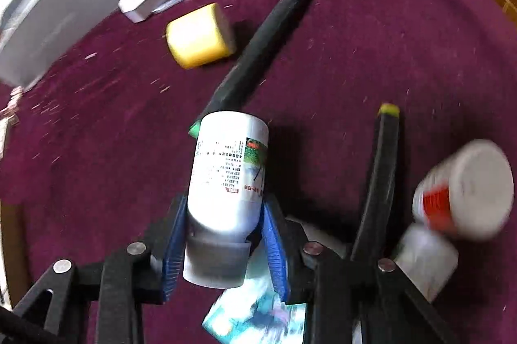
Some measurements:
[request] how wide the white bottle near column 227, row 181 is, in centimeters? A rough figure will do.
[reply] Approx. 3 cm.
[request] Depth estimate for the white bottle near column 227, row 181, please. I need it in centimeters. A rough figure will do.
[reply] Approx. 10 cm.
